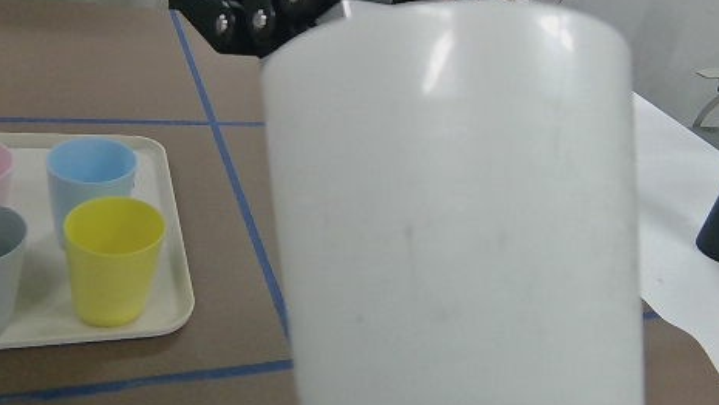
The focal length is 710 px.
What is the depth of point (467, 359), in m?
0.120
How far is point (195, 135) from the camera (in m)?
0.873
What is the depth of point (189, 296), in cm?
61.7
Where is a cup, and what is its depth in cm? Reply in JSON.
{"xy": [461, 257], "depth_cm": 12.0}
